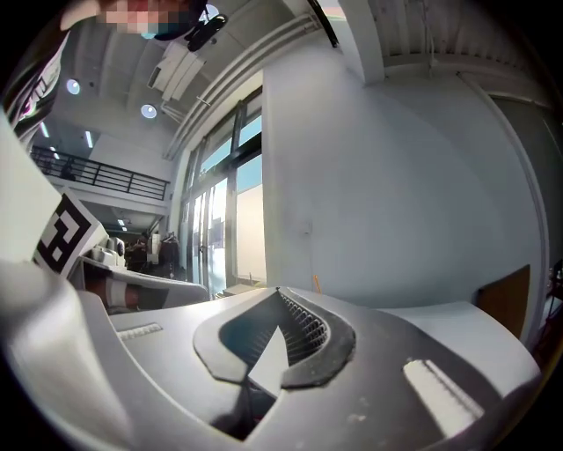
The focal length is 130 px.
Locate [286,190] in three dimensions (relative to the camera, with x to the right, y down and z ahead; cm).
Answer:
(4.1, -26.1, 105.1)

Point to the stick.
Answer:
(317, 284)

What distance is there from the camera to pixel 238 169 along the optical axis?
6.828 ft

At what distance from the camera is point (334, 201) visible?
32.31 inches

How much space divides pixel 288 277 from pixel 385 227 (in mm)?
726

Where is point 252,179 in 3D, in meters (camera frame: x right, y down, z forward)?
(-0.420, -0.629, 1.832)

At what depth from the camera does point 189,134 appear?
3.379 meters

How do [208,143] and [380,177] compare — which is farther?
[208,143]

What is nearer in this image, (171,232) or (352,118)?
(352,118)

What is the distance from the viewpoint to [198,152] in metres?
3.466

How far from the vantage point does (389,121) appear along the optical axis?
2.054 ft

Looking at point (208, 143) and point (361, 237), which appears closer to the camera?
point (361, 237)

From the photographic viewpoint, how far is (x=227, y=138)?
2.546m

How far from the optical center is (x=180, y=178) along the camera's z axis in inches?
141.73

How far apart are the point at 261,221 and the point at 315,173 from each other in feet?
2.922

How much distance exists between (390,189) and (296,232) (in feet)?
2.199

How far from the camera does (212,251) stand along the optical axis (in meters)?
2.126

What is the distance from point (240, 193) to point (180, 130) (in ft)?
13.002
